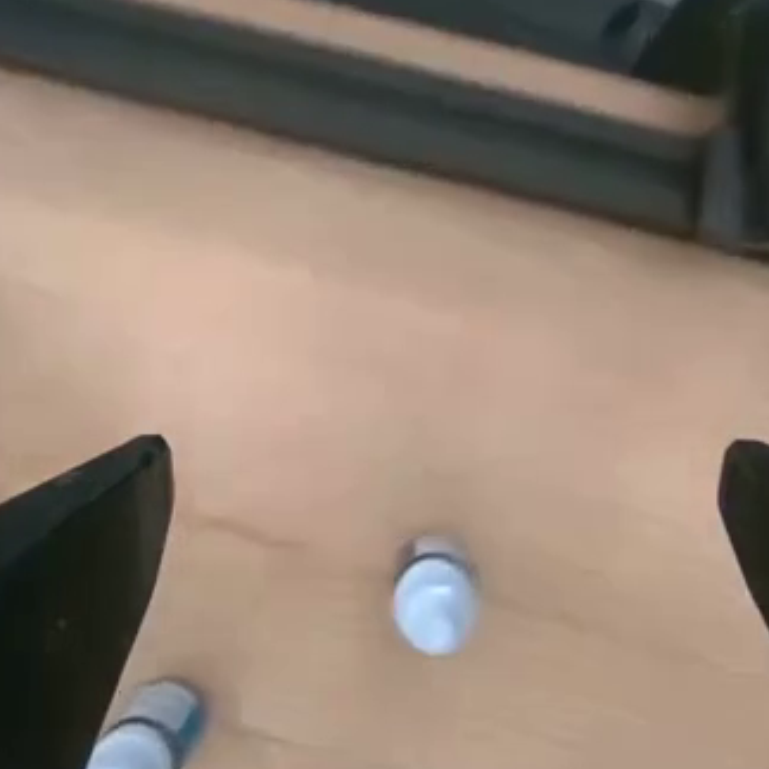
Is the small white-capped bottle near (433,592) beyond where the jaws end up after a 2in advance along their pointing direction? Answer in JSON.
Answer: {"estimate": false}
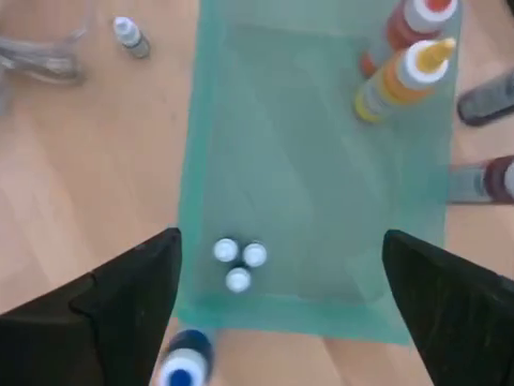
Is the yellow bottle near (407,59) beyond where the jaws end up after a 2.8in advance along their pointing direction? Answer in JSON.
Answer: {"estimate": true}
